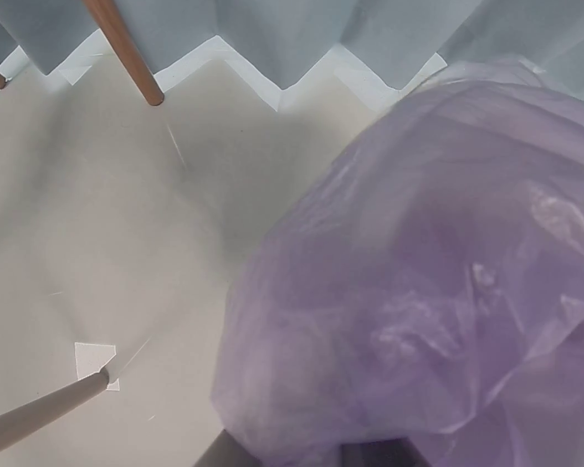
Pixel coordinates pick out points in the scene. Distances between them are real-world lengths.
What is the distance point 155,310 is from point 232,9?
42.0 centimetres

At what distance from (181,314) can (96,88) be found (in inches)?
15.16

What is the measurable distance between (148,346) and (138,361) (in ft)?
0.091

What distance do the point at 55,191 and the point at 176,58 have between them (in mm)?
273

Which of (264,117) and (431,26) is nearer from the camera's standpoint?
(431,26)

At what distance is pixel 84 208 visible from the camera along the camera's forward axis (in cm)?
36.7

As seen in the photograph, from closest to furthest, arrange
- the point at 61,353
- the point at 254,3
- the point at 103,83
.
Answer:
the point at 254,3
the point at 61,353
the point at 103,83

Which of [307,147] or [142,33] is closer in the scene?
[142,33]

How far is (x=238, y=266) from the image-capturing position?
393 mm

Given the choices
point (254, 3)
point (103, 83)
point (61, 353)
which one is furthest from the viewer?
point (103, 83)

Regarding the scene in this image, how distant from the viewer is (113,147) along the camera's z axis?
381 millimetres

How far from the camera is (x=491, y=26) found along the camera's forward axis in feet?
1.044

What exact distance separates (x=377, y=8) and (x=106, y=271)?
52.3cm

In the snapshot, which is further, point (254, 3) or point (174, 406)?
point (174, 406)

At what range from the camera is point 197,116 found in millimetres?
404

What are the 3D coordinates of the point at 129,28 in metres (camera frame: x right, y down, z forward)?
(-0.187, -0.229, 0.253)

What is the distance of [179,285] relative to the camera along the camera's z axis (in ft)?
1.242

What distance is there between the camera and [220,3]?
0.319 metres

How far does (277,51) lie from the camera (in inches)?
12.67

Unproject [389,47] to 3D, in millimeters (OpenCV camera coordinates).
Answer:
(140, -269, 352)

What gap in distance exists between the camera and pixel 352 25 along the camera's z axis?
363 millimetres

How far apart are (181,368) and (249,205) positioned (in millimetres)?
248

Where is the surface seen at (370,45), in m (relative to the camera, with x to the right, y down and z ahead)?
(0.117, -0.285, 0.372)
